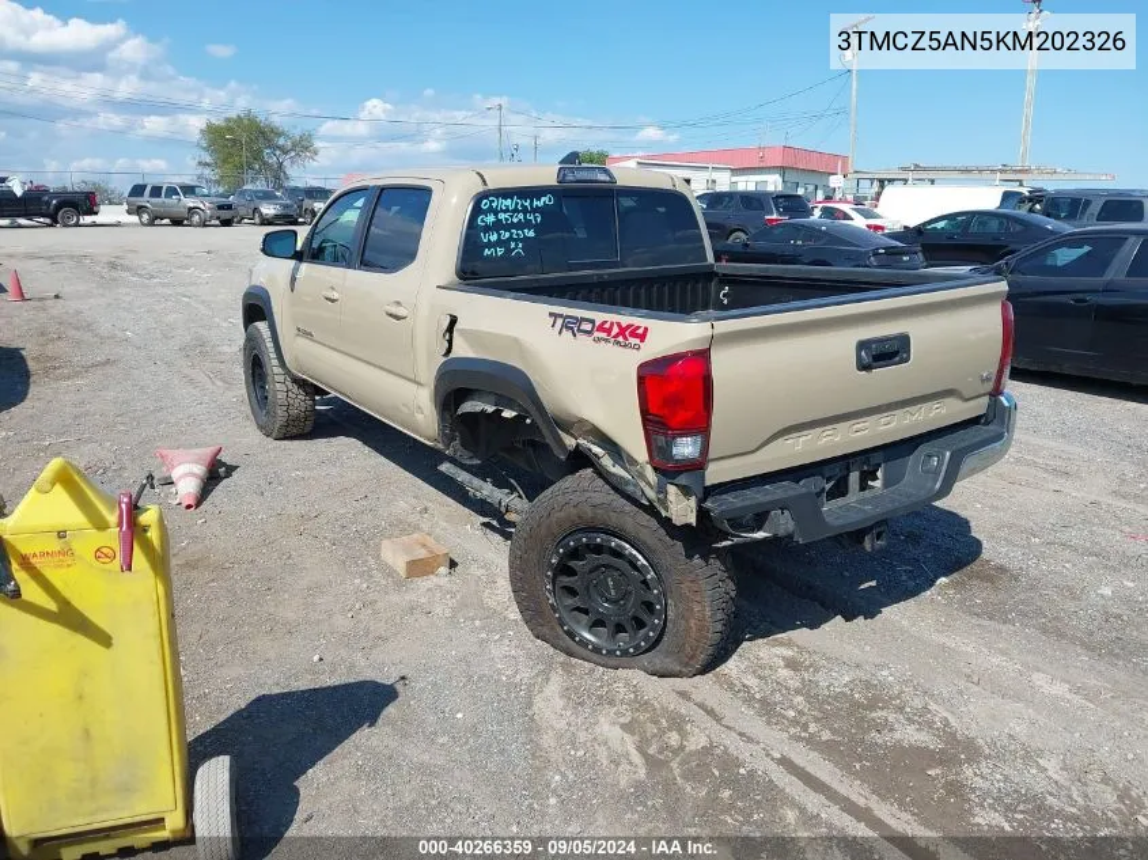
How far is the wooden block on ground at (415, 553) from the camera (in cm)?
466.4
